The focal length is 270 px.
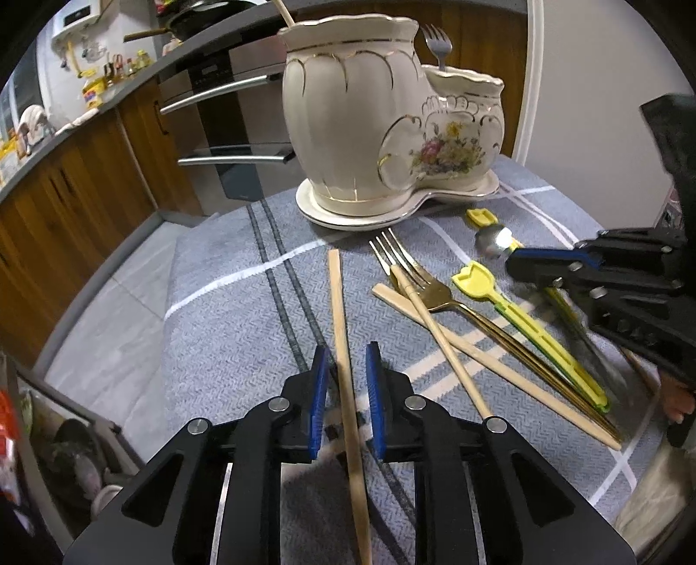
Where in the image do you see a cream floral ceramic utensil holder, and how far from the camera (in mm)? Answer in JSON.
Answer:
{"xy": [383, 126], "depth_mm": 126}

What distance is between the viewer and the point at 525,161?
303 mm

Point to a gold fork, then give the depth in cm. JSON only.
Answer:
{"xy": [418, 278], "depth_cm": 16.8}

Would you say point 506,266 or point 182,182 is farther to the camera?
point 182,182

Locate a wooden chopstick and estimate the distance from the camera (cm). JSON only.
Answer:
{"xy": [344, 348], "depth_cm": 14.1}

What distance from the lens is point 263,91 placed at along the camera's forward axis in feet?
1.600

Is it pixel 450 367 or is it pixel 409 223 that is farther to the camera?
pixel 409 223

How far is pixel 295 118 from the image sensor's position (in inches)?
5.25

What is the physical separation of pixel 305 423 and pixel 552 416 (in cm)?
12.9

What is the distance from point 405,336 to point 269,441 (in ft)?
0.324

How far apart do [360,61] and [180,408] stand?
0.210 meters

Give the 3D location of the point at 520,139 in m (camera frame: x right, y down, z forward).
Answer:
(0.252, -0.216, 0.288)

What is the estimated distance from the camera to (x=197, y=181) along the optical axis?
84.9cm

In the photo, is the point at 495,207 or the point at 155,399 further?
the point at 155,399

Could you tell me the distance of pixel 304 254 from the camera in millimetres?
191

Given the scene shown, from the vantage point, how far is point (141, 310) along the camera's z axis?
83.5 cm

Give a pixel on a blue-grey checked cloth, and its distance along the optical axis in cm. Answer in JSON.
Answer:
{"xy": [244, 330], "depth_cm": 15.2}

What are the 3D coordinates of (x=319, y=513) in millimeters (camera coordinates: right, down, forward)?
(-13, 100, 86)

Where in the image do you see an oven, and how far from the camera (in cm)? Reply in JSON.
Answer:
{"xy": [231, 109], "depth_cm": 55.6}

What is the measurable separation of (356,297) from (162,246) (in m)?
1.314

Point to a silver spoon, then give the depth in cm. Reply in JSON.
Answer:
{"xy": [494, 239], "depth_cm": 15.2}

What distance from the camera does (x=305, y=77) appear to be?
110 mm

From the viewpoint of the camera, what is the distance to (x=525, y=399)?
0.110m
